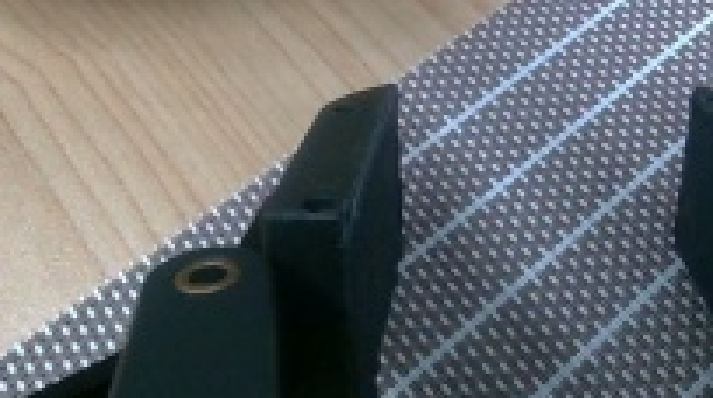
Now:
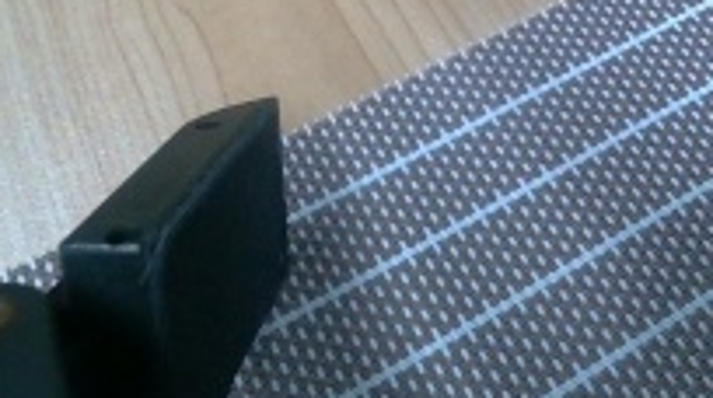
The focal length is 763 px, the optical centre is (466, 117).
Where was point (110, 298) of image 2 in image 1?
on the gripper
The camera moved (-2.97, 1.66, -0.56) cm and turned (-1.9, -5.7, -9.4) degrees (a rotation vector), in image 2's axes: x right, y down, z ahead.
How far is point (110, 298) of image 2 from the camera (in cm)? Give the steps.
Match in image 1: it moves with the camera, so can't triangulate
Depth by eye ≈ 6.3 cm
